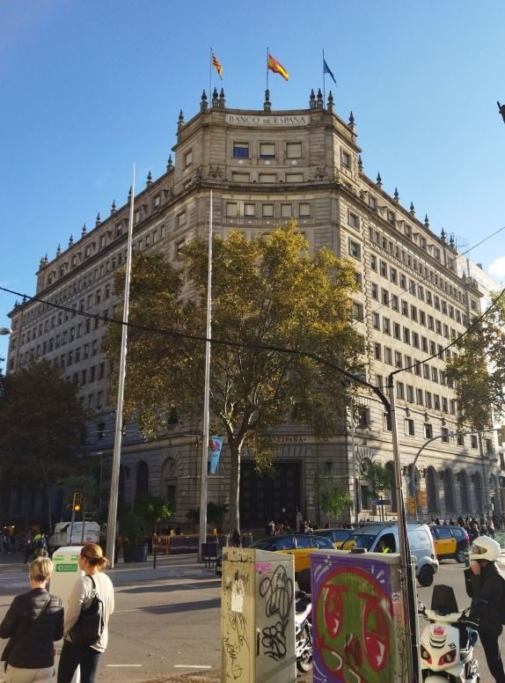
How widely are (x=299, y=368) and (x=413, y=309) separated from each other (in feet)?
103

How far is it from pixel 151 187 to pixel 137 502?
28340mm

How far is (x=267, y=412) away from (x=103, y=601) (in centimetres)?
2403

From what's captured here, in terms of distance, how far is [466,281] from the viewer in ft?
236

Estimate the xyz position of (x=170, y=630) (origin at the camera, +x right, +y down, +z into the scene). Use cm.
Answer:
(-161, 564, 1199)

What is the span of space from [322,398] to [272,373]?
2.84 meters

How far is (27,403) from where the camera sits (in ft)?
152

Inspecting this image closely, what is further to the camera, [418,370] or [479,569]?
[418,370]

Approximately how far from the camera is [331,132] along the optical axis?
4712cm

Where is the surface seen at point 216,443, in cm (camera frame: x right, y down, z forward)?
(-158, 452, 2727)

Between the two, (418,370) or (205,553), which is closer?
(205,553)

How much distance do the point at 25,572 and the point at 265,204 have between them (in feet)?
97.3

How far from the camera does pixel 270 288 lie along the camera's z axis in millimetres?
30527

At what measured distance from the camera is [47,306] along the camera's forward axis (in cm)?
6871

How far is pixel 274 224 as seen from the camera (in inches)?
1760

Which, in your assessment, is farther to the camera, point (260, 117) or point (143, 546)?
point (260, 117)

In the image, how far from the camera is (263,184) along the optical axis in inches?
1791

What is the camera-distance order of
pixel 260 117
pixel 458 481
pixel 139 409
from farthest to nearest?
pixel 458 481
pixel 260 117
pixel 139 409

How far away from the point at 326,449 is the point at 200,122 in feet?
86.4

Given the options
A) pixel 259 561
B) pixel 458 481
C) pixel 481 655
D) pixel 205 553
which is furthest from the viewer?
pixel 458 481

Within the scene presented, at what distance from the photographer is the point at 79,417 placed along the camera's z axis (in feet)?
159

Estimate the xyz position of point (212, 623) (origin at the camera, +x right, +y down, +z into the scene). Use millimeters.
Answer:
(-828, 5841, 12701)

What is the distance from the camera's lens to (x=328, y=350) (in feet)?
94.4
